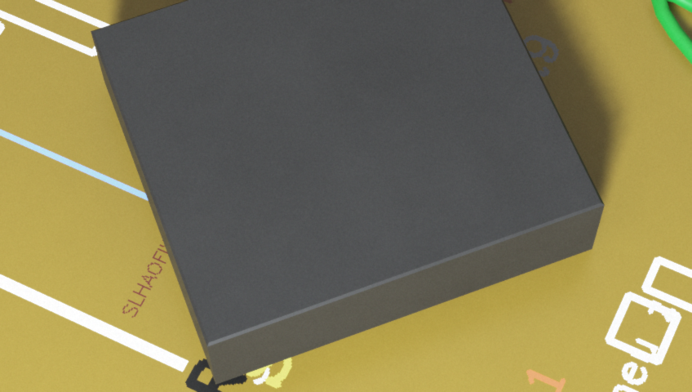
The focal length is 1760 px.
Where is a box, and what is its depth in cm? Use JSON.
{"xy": [340, 162], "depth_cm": 54.1}
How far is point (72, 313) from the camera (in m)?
0.557
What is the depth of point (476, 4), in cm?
56.5
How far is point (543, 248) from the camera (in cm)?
54.7
